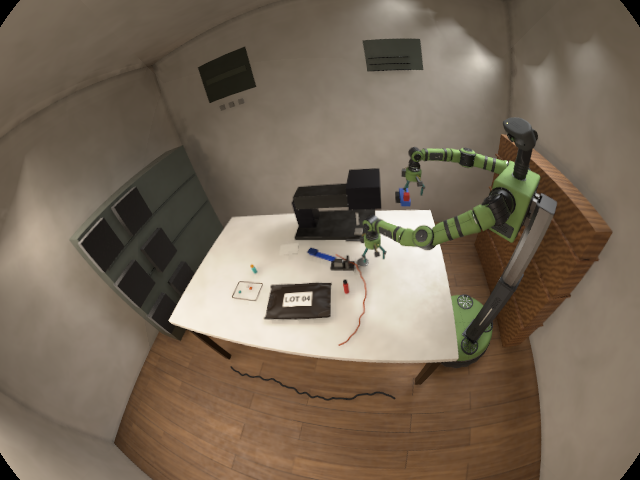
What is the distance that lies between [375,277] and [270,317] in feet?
2.02

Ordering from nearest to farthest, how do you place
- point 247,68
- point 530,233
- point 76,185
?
1. point 530,233
2. point 76,185
3. point 247,68

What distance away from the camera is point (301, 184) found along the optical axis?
8.445 feet

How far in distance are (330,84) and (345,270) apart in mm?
1625

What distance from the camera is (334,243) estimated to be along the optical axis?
1.52 meters

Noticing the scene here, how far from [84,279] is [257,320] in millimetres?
1720

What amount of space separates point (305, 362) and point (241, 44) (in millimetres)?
2874

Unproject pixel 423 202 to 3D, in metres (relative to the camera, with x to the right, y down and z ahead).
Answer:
(1.167, -0.423, 2.414)

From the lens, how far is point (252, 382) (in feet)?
5.17

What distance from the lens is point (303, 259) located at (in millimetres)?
1467

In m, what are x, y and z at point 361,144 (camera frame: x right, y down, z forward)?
(0.406, -0.935, 2.114)

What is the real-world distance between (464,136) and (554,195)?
1231 mm

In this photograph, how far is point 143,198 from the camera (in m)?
1.60

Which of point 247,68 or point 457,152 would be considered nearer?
point 457,152

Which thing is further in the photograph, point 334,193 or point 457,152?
point 334,193

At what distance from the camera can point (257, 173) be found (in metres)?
2.57

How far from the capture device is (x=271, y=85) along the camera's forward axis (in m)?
1.83

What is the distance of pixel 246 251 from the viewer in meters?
1.63

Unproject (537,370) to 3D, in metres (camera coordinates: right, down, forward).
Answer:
(1.722, 1.033, 1.036)

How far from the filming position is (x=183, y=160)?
6.689 feet

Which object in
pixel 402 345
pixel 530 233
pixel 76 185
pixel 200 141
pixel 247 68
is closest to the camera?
pixel 530 233

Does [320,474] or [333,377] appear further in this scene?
[333,377]

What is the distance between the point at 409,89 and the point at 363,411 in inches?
101.98
